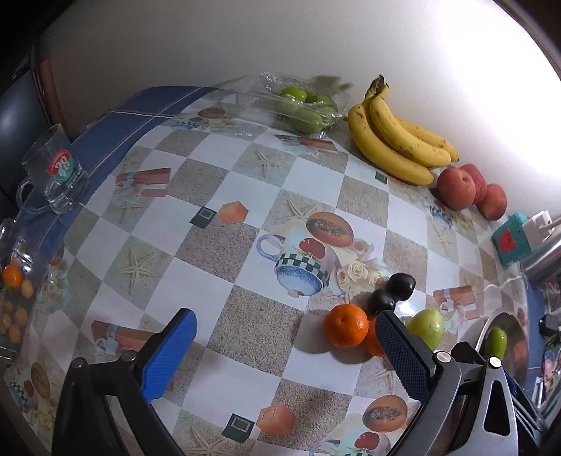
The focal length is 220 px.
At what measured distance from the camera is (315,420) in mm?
134

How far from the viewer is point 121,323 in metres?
0.147

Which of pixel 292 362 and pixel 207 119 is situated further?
pixel 207 119

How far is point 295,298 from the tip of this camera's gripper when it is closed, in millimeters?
56

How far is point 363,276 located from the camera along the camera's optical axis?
0.202 metres

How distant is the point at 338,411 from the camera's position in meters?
0.140

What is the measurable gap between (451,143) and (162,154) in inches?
20.24

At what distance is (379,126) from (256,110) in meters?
0.212

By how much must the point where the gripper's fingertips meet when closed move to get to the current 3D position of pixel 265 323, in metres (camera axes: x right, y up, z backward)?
(-0.016, -0.029, -0.041)

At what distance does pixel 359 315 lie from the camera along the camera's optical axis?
154 mm

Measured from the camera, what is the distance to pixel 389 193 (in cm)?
26.2

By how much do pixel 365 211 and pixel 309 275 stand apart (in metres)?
0.110

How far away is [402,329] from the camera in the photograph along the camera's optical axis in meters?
0.087

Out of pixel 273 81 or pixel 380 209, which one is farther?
pixel 273 81

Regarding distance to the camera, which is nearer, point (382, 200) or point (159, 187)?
point (159, 187)

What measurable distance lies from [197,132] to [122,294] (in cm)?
24.6

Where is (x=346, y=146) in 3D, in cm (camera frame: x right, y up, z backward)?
(9.8, 15.8, -30.4)

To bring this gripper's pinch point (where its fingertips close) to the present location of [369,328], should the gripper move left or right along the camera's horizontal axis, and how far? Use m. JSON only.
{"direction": "right", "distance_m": 0.070}

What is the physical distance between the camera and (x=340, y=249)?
21.3 centimetres

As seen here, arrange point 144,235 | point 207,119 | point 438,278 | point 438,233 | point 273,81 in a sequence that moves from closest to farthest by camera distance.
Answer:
point 144,235 → point 438,278 → point 438,233 → point 207,119 → point 273,81

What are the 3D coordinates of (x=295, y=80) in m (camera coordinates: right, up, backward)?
(0.021, 0.321, -0.324)

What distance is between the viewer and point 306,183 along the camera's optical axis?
0.813 ft

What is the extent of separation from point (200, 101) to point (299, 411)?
49.7 cm

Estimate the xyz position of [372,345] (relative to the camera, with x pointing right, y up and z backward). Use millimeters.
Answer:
(71, -79, -151)

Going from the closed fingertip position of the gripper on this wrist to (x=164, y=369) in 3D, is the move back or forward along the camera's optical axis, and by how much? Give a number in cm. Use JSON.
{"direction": "back", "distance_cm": 6.1}

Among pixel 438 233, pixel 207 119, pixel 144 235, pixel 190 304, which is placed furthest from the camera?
pixel 207 119

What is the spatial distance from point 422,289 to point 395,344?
156mm
